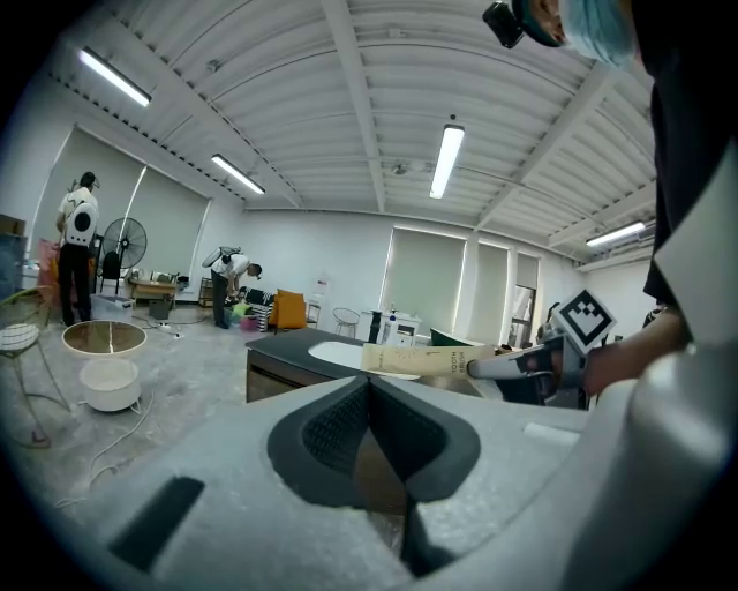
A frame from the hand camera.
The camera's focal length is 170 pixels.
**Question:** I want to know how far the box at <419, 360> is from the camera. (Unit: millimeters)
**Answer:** 245 mm.

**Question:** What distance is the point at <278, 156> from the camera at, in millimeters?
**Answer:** 2199 mm.

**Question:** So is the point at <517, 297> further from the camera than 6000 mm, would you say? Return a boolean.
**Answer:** False

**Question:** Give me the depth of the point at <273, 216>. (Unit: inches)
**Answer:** 153.2 in.

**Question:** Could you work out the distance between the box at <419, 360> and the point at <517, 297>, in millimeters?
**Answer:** 4387 mm.

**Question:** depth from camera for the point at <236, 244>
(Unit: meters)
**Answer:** 4.030 m.

